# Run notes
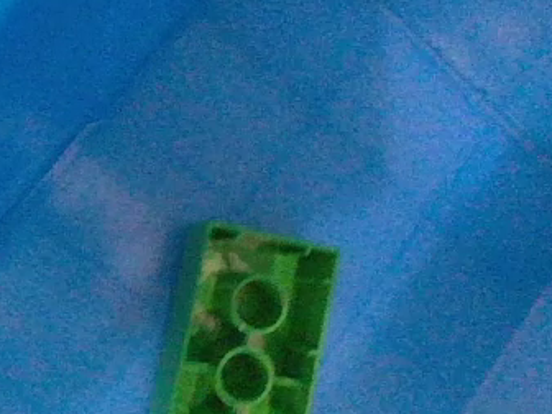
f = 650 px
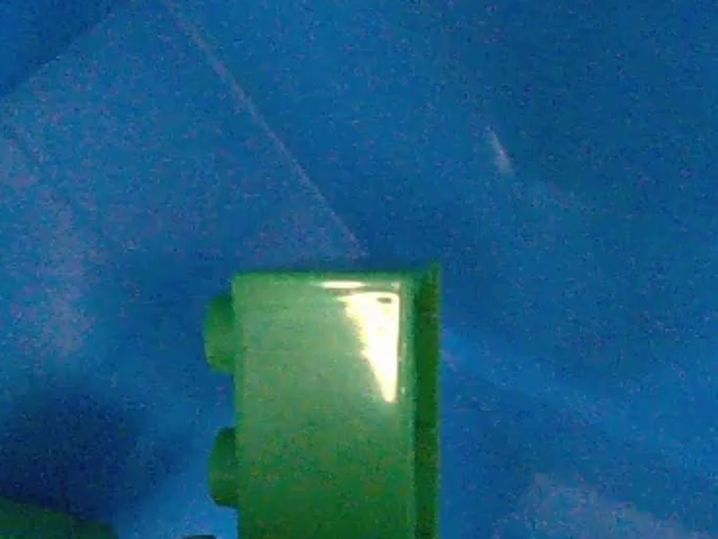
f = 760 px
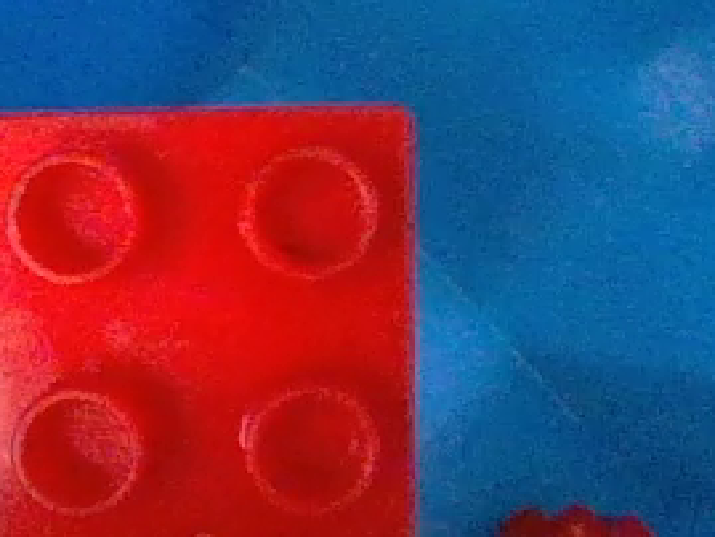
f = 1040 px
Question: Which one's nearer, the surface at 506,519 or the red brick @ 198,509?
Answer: The red brick @ 198,509 is nearer the lens.

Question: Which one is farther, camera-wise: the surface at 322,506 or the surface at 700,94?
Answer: The more distant is the surface at 700,94.

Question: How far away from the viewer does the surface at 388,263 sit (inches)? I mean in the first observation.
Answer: 6.9 inches or so.

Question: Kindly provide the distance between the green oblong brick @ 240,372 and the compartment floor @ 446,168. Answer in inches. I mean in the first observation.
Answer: Just about 3.2 inches.

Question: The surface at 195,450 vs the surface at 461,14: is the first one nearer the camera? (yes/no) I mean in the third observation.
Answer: Yes

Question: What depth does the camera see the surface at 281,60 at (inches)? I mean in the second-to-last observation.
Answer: It's roughly 4.5 inches from the lens.

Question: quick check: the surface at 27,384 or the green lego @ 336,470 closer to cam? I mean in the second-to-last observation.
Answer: Pretty sure it's the green lego @ 336,470.

